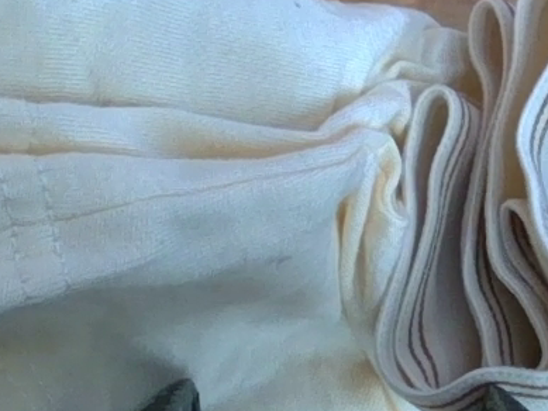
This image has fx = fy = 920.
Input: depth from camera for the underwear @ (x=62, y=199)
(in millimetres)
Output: 108 millimeters
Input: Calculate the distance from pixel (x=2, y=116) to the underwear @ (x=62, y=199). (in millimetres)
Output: 11 millimeters
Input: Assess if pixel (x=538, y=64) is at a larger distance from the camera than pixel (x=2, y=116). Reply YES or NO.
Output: YES
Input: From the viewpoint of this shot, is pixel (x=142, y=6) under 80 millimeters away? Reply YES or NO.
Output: NO
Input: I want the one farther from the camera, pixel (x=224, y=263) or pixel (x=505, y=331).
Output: pixel (x=505, y=331)
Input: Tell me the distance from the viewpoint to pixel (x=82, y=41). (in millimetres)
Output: 117 millimeters
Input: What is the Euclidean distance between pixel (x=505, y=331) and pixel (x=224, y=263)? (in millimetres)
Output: 50 millimeters
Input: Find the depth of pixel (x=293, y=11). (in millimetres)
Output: 140 millimeters
